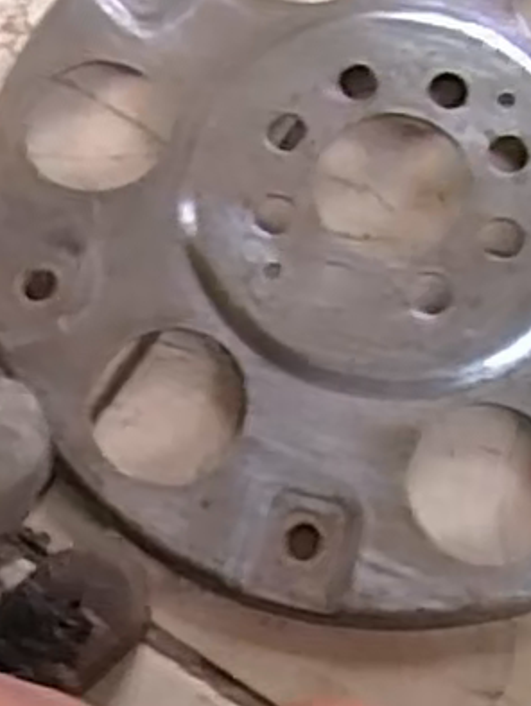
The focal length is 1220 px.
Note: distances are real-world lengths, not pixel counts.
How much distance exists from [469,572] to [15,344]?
0.15 m

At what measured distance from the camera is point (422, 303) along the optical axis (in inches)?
14.66

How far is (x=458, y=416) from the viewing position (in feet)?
1.21

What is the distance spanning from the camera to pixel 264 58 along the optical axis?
403 mm

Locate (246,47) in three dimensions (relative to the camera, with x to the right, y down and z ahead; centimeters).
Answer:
(-0.6, -10.2, 40.7)

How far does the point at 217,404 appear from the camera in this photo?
0.38m

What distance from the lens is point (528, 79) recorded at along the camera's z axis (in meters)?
0.39

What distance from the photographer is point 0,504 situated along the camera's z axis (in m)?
0.30

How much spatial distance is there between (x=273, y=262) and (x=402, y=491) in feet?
0.27

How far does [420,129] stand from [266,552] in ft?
0.48

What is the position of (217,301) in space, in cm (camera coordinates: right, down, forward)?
(-1.5, -1.6, 37.7)

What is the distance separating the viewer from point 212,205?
15.12 inches

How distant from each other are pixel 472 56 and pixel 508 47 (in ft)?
0.04

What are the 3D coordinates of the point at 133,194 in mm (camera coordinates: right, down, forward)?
(-42, -51, 391)

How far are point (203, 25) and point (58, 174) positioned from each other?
0.07 metres

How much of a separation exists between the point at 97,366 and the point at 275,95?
0.11 meters

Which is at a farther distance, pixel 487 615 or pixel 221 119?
pixel 221 119

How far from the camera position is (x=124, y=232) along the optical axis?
0.39m

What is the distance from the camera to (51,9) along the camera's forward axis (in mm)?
424

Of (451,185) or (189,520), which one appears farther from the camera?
(451,185)
